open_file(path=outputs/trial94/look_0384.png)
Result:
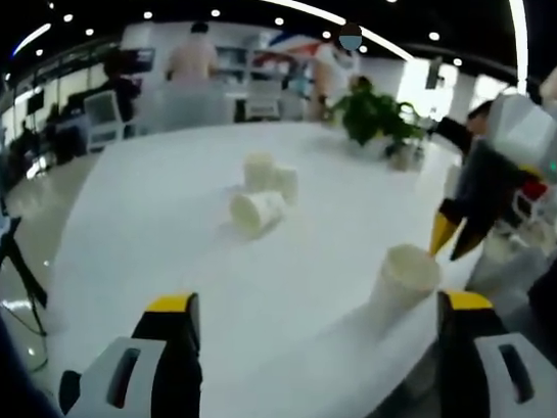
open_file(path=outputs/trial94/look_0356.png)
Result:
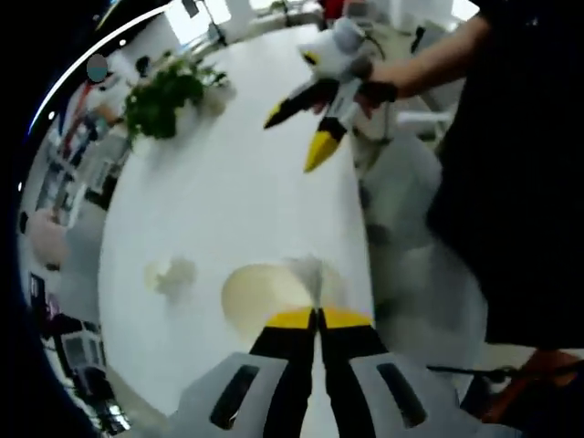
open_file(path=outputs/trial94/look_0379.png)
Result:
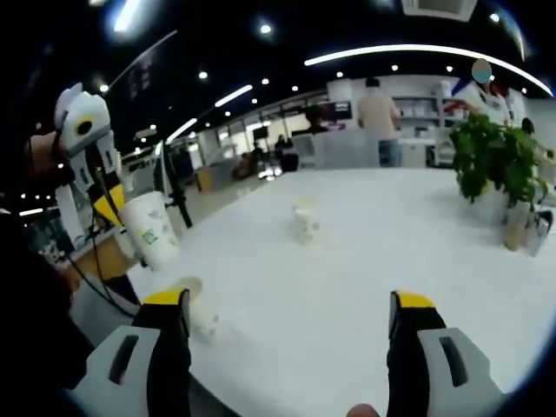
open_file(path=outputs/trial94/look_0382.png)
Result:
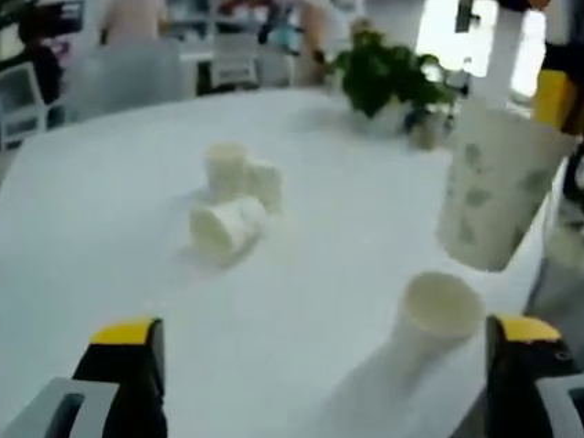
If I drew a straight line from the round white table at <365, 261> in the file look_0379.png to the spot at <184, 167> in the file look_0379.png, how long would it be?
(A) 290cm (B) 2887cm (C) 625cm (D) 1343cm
C
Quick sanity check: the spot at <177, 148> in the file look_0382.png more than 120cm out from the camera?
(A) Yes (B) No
B
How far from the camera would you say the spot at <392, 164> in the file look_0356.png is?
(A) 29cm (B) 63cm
A
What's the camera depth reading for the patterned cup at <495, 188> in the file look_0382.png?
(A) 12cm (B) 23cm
A
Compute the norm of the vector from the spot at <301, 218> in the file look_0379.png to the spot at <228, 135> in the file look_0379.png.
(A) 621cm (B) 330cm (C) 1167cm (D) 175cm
A
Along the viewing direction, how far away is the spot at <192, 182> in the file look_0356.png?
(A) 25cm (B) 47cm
B
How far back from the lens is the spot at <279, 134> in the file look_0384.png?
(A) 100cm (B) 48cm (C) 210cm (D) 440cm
A
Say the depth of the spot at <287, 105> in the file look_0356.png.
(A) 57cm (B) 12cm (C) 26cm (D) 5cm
C
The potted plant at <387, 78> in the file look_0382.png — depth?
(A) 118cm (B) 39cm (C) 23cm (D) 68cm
D
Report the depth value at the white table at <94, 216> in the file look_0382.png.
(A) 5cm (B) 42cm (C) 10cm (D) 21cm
B
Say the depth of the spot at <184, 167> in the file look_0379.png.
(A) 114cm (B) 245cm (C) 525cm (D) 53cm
C
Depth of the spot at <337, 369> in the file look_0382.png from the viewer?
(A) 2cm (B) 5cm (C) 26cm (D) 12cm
C
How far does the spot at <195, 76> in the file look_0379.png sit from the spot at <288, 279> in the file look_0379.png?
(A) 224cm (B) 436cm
B
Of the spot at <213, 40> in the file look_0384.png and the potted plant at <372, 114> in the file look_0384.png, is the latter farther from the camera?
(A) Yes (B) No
B
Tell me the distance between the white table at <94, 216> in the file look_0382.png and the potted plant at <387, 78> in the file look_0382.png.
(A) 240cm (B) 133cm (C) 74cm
C
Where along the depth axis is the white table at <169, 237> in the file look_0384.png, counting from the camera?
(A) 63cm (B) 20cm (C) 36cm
C
